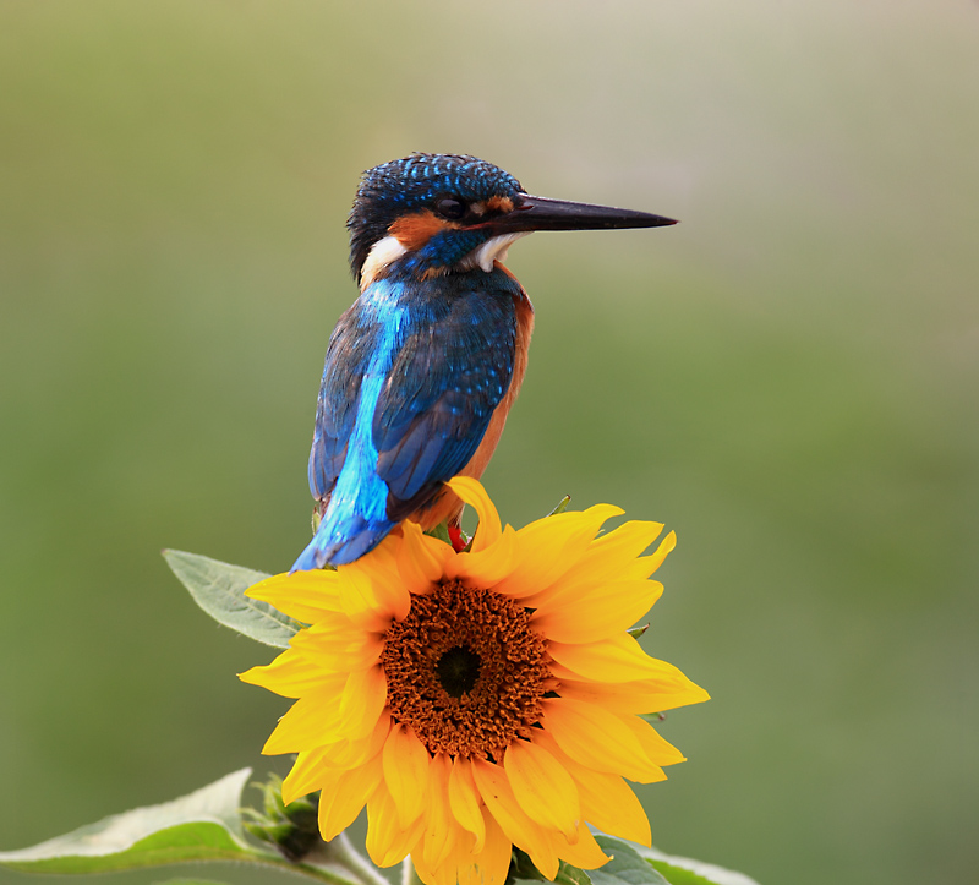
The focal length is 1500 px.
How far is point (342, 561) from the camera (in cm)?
30.9
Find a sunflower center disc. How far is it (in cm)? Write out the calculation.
Position in the image: (465, 671)
Opposite edges: (432, 591), (501, 757)
Apparent size = sqrt((501 - 432)**2 + (757 - 591)**2) = 180 px
Real size ~ 3.8 cm
Depth = focal length * real size / apparent size = 1500 * 3.8 / 180 = 31.7 cm
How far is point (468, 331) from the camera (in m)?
0.37
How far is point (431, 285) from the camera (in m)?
0.38
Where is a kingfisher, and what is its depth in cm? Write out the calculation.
Position in the image: (425, 344)
Opposite edges: (340, 564), (491, 164)
Apparent size = sqrt((491 - 340)**2 + (564 - 164)**2) = 428 px
Real size ~ 10.5 cm
Depth = focal length * real size / apparent size = 1500 * 10.5 / 428 = 36.8 cm
